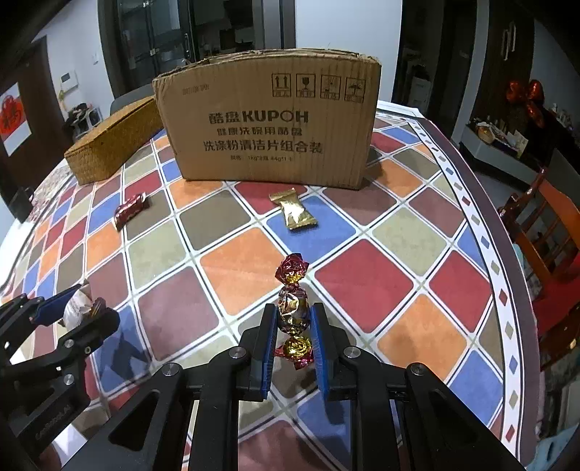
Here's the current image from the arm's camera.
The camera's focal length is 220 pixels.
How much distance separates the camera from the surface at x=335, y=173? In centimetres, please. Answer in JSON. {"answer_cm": 23.4}
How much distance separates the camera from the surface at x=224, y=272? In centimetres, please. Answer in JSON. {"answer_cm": 19.0}
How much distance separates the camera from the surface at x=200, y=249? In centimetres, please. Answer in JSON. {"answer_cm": 20.6}
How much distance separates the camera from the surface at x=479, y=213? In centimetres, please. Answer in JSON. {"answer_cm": 23.2}
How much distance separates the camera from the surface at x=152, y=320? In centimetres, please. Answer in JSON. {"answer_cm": 16.1}
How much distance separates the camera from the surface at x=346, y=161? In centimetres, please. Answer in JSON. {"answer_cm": 21.7}
